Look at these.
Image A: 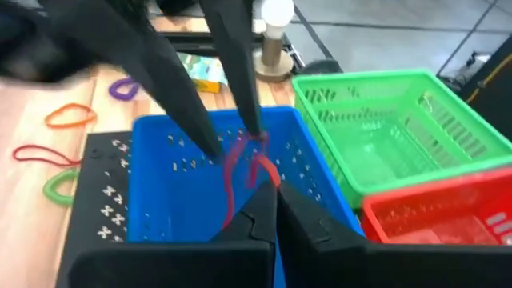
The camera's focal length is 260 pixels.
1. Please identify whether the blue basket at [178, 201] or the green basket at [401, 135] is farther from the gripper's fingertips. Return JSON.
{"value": "green basket"}
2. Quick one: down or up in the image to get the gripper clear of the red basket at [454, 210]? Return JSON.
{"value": "up"}
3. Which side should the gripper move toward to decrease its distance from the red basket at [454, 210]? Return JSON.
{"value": "right"}
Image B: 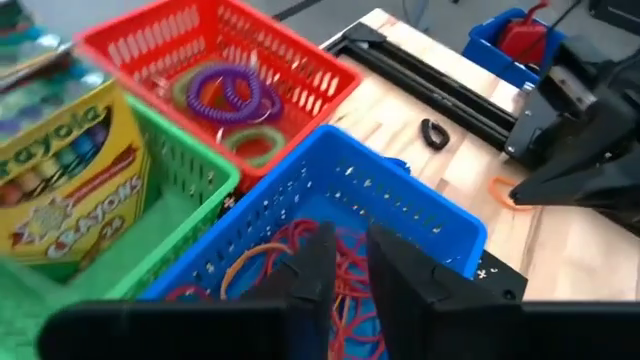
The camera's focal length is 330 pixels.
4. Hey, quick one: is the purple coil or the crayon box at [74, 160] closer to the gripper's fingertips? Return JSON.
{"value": "crayon box"}
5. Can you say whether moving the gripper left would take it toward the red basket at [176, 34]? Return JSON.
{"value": true}
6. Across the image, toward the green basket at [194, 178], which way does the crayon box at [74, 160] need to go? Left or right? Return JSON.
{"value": "right"}
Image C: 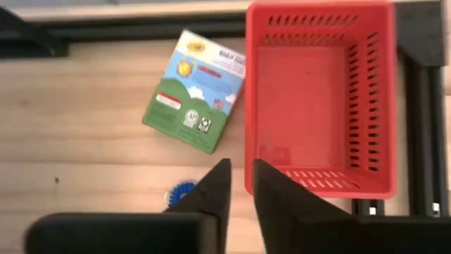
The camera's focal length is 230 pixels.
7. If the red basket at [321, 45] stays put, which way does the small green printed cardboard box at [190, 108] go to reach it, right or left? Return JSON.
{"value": "right"}
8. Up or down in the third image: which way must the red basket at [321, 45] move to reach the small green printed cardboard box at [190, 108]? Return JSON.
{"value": "down"}
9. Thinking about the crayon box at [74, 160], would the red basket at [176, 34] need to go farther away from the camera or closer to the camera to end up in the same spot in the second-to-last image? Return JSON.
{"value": "closer"}
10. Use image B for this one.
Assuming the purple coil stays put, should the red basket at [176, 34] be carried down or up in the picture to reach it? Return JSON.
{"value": "down"}
